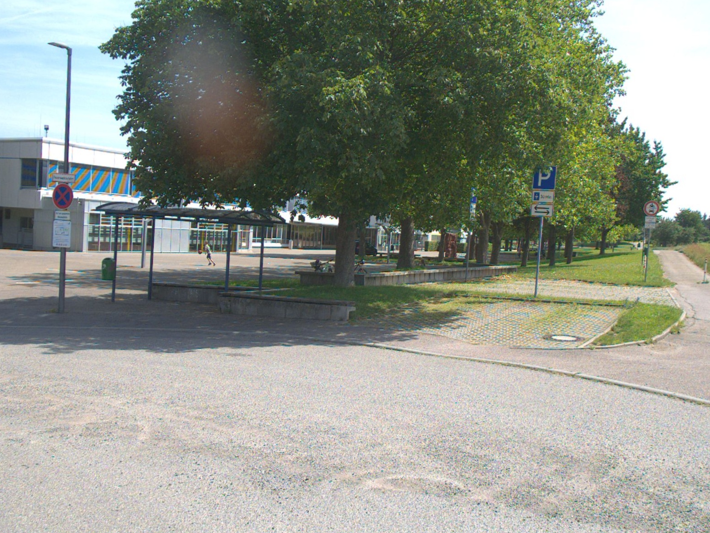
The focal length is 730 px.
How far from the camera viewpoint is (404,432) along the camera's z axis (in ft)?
22.1

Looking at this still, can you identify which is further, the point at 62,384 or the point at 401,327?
the point at 401,327

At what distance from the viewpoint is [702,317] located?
17.7 metres

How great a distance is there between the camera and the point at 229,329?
49.2 ft

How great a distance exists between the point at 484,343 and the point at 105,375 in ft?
22.6

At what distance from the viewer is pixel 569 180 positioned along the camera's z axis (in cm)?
3435

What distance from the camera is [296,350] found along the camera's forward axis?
12.4 metres

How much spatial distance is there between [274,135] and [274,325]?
12.4 feet

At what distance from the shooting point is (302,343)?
13.3m

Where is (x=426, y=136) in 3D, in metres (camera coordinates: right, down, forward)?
(1.64, -2.84, 16.80)

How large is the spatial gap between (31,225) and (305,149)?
53.2 metres

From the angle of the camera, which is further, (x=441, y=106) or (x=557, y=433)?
(x=441, y=106)

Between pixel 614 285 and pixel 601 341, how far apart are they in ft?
51.2

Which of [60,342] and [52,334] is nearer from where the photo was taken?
[60,342]

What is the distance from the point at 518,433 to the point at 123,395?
4482 millimetres

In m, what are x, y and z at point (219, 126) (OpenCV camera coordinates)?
(-2.78, -2.75, 15.04)

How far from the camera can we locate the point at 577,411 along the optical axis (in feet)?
25.0

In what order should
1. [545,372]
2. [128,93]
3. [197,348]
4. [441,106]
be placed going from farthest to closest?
1. [128,93]
2. [441,106]
3. [197,348]
4. [545,372]

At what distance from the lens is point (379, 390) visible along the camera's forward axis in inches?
344

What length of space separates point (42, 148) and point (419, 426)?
54859 millimetres

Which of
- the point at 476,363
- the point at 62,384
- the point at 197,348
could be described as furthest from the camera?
the point at 197,348

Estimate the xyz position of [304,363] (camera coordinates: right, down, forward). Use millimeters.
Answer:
(-745, 1376, 10954)

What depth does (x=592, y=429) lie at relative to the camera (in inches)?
266
